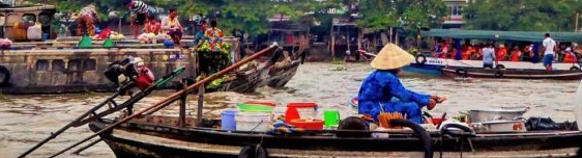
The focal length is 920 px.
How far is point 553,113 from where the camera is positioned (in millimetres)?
15462

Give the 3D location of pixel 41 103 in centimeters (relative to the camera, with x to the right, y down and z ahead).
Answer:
(-459, 45, 1704)

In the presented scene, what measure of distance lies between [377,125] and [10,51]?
1221 cm

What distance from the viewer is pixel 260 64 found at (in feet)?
63.0

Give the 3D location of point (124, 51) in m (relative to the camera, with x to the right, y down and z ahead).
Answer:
(-3.34, -0.55, 18.57)

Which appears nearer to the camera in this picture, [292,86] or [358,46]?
[292,86]

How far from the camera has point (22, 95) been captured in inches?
741

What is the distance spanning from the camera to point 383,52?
8.83 m

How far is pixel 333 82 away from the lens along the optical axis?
24702 millimetres

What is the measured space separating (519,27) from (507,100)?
2090 centimetres

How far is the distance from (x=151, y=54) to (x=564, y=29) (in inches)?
981

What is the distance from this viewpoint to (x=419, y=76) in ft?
88.8

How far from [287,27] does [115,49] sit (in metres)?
24.7

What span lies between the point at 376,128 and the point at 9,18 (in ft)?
46.7

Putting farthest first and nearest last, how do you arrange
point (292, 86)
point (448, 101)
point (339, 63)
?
1. point (339, 63)
2. point (292, 86)
3. point (448, 101)

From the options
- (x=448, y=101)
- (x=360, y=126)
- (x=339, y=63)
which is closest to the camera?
(x=360, y=126)

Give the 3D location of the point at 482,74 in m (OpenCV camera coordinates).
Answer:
(5.09, -0.12, 24.57)

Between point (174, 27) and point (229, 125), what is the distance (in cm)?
1095

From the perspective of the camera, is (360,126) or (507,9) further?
(507,9)

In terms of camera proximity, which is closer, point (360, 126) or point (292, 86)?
point (360, 126)

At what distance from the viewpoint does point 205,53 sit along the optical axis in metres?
17.0

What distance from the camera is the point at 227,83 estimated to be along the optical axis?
716 inches

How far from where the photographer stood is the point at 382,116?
8508 millimetres
